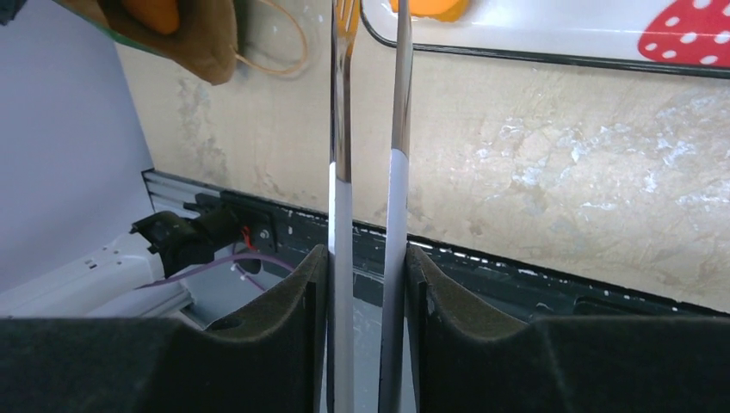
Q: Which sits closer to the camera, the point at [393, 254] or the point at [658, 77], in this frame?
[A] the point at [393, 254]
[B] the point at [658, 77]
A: [A]
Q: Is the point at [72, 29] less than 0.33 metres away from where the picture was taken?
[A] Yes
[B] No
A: [B]
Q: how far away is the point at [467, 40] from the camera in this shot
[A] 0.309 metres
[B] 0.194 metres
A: [A]
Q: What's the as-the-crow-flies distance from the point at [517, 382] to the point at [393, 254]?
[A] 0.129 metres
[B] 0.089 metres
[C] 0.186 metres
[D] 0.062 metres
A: [B]
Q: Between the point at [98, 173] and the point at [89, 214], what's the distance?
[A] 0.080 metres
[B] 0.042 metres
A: [A]
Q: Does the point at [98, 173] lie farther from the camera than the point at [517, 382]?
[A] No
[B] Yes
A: [B]
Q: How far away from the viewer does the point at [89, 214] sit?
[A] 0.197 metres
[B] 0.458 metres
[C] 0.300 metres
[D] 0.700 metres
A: [D]
